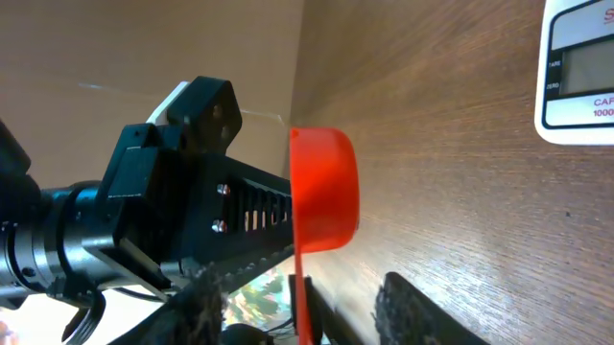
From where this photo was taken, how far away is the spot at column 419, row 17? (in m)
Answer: About 0.31 m
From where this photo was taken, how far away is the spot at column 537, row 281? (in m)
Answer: About 0.17 m
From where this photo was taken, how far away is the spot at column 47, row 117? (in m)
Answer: About 0.73 m
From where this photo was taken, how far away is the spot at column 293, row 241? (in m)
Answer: About 0.15 m
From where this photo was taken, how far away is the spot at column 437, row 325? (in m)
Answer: About 0.06 m
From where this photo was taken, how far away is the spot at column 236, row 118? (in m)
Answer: About 0.22 m
